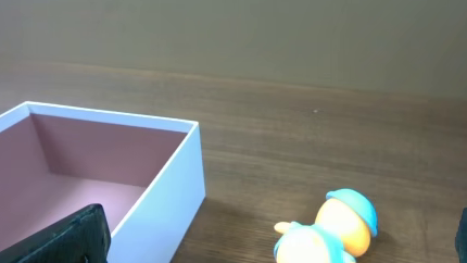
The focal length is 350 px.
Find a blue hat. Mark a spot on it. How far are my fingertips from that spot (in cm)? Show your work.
Where the fingertips would meet: at (284, 222), depth ≈ 9.5 cm
Blue hat: at (345, 196), depth ≈ 31.2 cm
Forward = object depth - fingertip depth = 31.2 - 9.5 = 21.7 cm
Right of the fingertips ≈ 5.4 cm
Down from the fingertips ≈ 5.6 cm
Straight-line distance = √(forward² + right² + down²) = √(21.7² + 5.4² + 5.6²) = 23.1 cm
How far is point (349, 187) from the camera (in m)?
0.39
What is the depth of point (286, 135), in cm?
48.6
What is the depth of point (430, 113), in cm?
55.3
